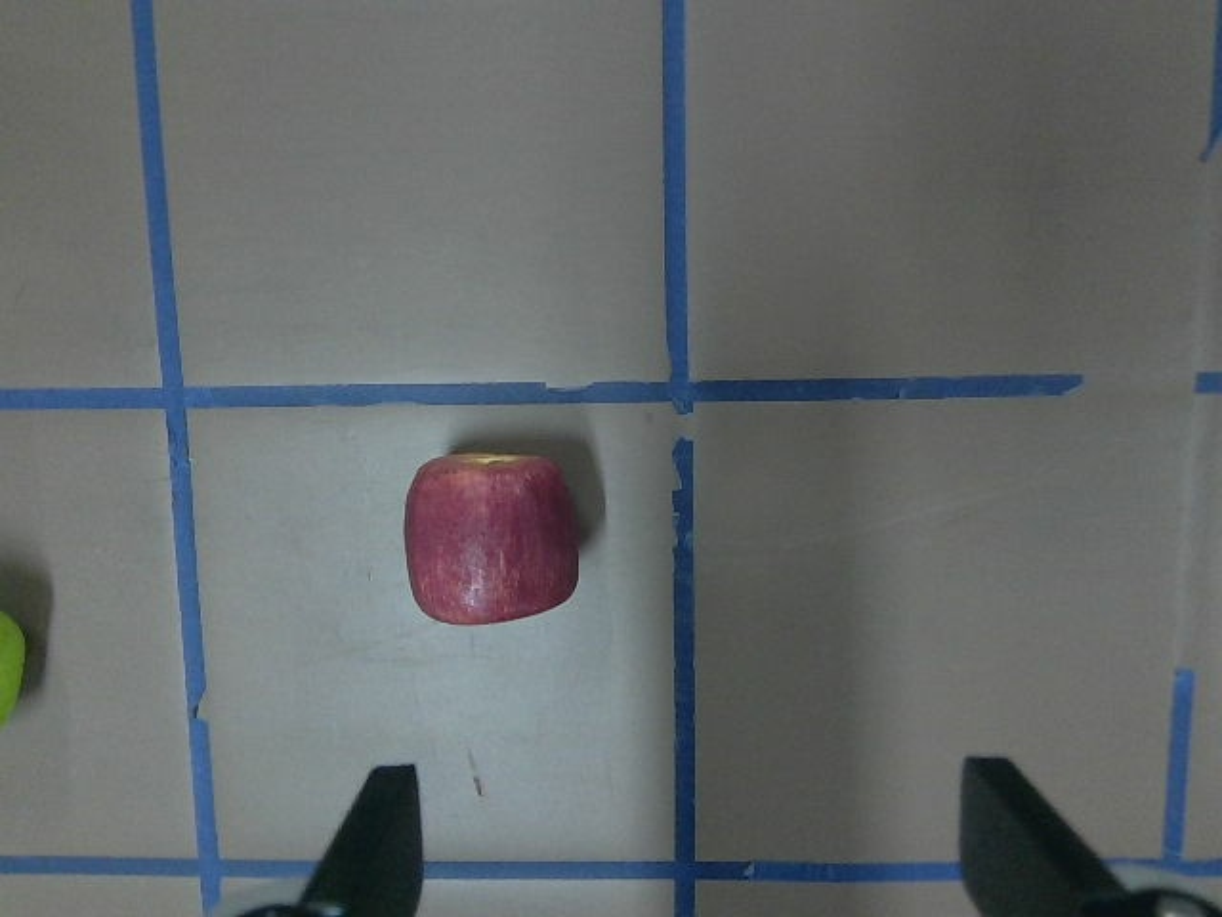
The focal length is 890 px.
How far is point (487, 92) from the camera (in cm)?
39.5
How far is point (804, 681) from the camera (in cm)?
43.0
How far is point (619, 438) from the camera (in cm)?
41.6
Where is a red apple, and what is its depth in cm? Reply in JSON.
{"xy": [489, 526], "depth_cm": 35.1}
